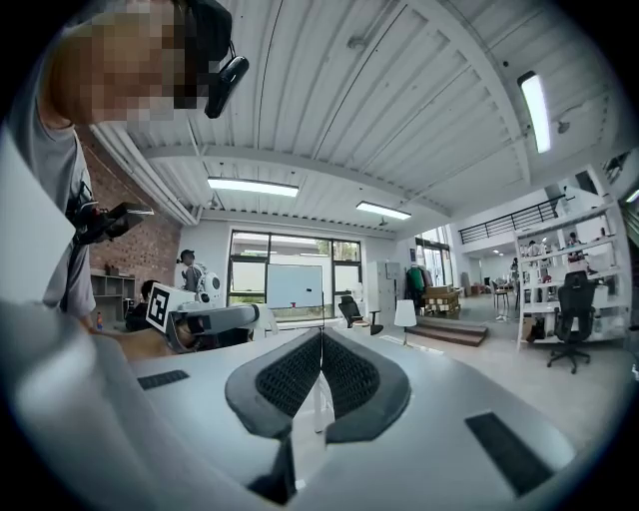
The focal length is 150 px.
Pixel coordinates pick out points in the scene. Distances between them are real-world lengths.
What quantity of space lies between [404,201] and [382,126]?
1.524 metres

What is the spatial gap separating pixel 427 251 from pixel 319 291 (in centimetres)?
544.0

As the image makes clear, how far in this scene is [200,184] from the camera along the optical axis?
2.076m

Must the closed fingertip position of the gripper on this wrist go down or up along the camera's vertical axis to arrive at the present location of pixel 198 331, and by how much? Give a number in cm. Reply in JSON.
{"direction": "down", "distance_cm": 5.3}

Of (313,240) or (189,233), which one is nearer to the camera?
(189,233)

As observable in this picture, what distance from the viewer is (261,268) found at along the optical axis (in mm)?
3509

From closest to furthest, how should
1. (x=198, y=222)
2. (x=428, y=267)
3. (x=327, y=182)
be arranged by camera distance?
(x=327, y=182) → (x=198, y=222) → (x=428, y=267)

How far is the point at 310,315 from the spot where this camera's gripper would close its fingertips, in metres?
3.903

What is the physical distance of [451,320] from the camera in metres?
2.809

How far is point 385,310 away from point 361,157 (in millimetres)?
3471

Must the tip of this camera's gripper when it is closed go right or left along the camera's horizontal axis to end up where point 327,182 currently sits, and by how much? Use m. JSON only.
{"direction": "right", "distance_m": 0.136}

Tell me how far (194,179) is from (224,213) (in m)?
1.163

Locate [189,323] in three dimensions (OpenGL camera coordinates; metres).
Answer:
(-0.181, -0.096, -0.160)

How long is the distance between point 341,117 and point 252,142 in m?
1.071

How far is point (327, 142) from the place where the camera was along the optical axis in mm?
1557

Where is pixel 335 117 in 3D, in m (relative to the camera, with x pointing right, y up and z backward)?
(0.162, 1.401, -1.226)

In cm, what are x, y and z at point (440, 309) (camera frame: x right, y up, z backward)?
(337.7, -154.9, -344.0)

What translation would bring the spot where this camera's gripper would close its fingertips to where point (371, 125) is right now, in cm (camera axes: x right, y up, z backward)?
(56.5, 144.8, -118.4)

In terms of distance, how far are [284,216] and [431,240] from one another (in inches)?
258.54

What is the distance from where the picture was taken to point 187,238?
2.758 meters

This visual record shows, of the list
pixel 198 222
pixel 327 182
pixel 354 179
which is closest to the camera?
pixel 354 179

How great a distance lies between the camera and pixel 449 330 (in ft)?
8.359

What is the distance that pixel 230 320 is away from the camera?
0.544ft

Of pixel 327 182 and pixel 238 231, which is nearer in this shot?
pixel 327 182

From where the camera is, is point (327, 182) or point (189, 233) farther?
point (189, 233)

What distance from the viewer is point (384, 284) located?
3.712 meters

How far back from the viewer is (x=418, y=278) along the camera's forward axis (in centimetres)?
410.7
